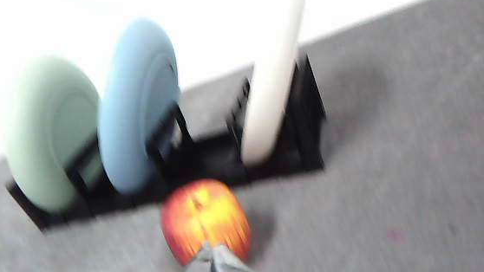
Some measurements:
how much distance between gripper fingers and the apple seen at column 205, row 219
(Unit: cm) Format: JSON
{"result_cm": 16.3}
